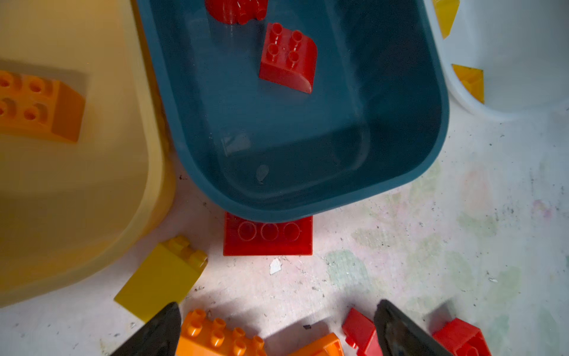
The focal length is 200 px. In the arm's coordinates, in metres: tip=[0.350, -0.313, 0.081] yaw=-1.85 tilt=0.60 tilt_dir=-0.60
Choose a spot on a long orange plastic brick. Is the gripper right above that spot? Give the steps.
Long orange plastic brick: pixel (42, 106)
Spot straight below the gripper: (257, 269)
Error right in the image ≈ -0.132 m
Error up in the image ≈ 0.102 m
Image right, in the arm's axes = (cos(yaw), sin(yaw)) = (cos(-1.85), sin(-1.85)) = (-0.276, -0.961)
Image up, in the arm's axes = (-sin(yaw), cos(yaw)) = (0.961, -0.276)
Move = error right · image right + error up · image up = -0.132 · (-0.276, -0.961) + 0.102 · (0.961, -0.276) = (0.134, 0.099) m
New position = tip + move = (0.350, -0.313) + (0.134, 0.099) = (0.484, -0.214) m
Length of the move = √(0.134² + 0.099²) = 0.167 m
Lined up (within 0.02 m)? 0.167 ≥ 0.02, so no
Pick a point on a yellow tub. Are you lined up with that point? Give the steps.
Yellow tub: pixel (86, 195)
Spot straight below the gripper: (257, 269)
Error right in the image ≈ -0.121 m
Error up in the image ≈ 0.054 m
Image right, in the arm's axes = (cos(yaw), sin(yaw)) = (cos(-1.85), sin(-1.85)) = (-0.276, -0.961)
Image up, in the arm's axes = (-sin(yaw), cos(yaw)) = (0.961, -0.276)
Move = error right · image right + error up · image up = -0.121 · (-0.276, -0.961) + 0.054 · (0.961, -0.276) = (0.085, 0.101) m
New position = tip + move = (0.350, -0.313) + (0.085, 0.101) = (0.435, -0.212) m
Length of the move = √(0.085² + 0.101²) = 0.132 m
Lined up (within 0.02 m)? 0.132 ≥ 0.02, so no
